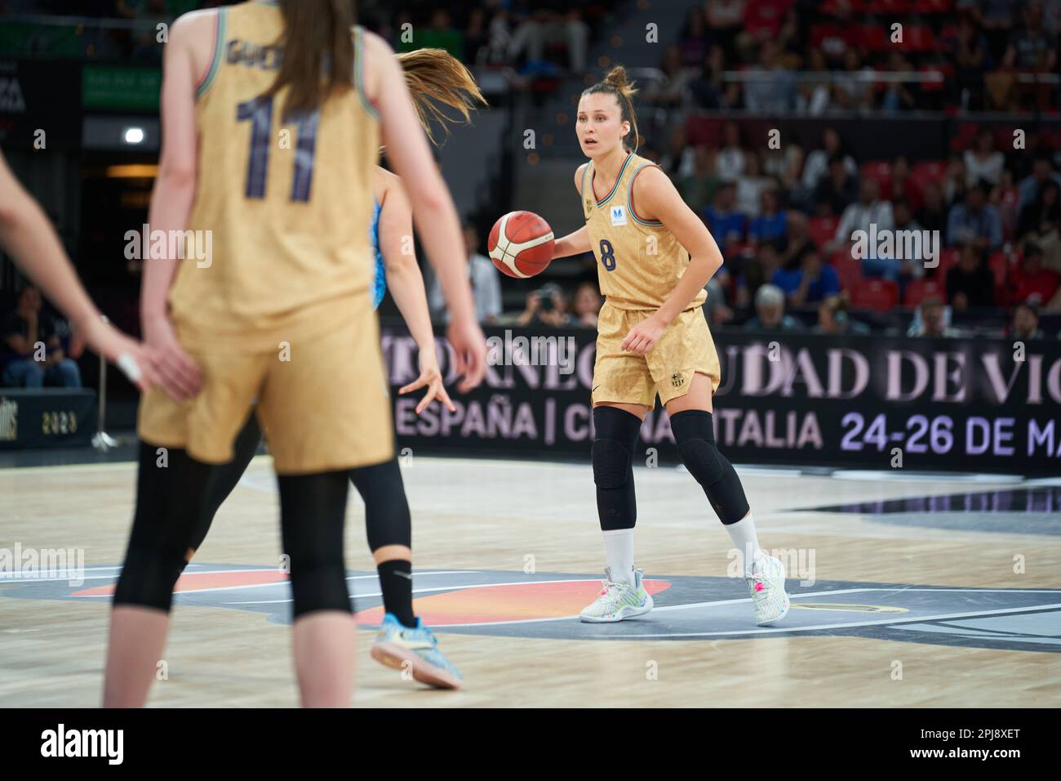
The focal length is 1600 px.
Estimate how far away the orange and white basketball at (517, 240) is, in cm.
666.0
